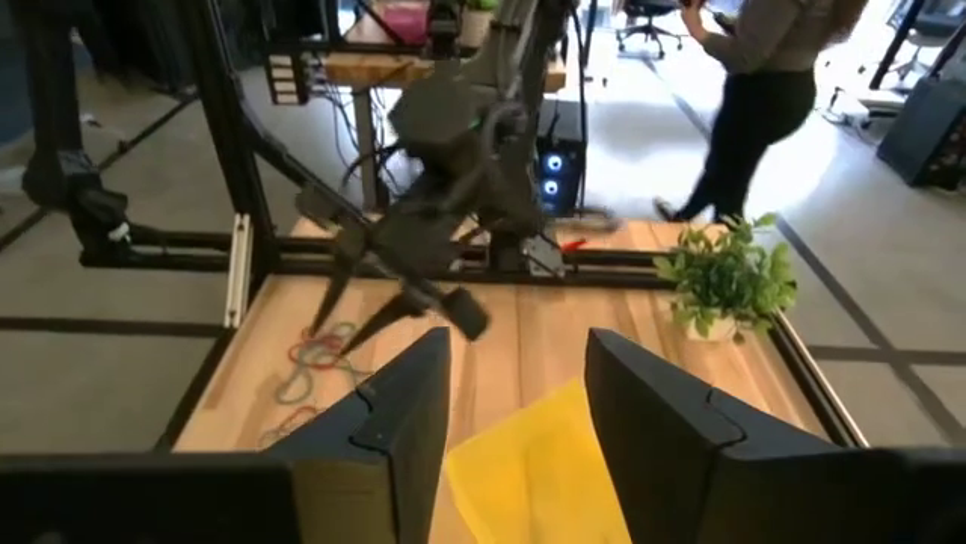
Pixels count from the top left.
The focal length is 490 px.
In the tool frame, the up-or-down offset from the tool line to the shallow translucent yellow plastic bin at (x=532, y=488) is 32.5 cm down.
The arm's lateral step to align the jaws with the shallow translucent yellow plastic bin is 3.9 cm right.
The approach depth from the fingertips to the shallow translucent yellow plastic bin is about 28.9 cm.
